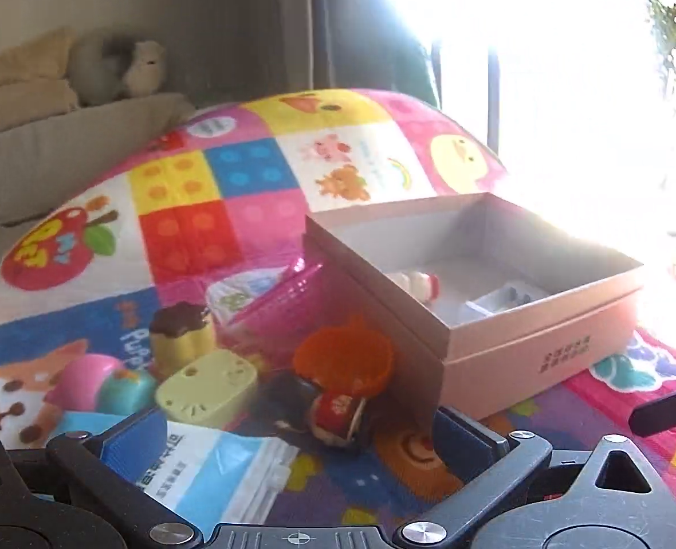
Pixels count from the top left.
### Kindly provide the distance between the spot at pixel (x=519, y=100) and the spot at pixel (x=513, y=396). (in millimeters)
2788

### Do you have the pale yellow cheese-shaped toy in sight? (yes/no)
Yes.

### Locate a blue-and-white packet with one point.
(x=216, y=471)

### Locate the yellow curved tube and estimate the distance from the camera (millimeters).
No yellow curved tube in view.

